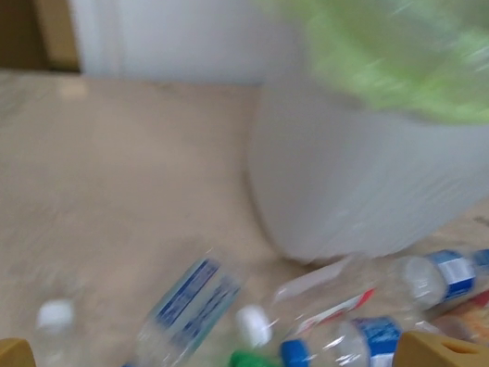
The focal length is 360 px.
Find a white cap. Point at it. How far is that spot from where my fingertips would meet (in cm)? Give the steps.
Where the fingertips would meet: pixel (210, 351), depth ≈ 9.4 cm
White cap: pixel (253, 322), depth ≈ 34.1 cm
Ahead = object depth - fingertip depth = 34.1 - 9.4 = 24.7 cm
Right of the fingertips ≈ 4.2 cm
Down from the fingertips ≈ 6.4 cm
Total distance = √(ahead² + right² + down²) = √(24.7² + 4.2² + 6.4²) = 25.9 cm
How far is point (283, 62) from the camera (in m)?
0.329
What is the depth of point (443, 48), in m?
0.173
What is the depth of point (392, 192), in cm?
29.0
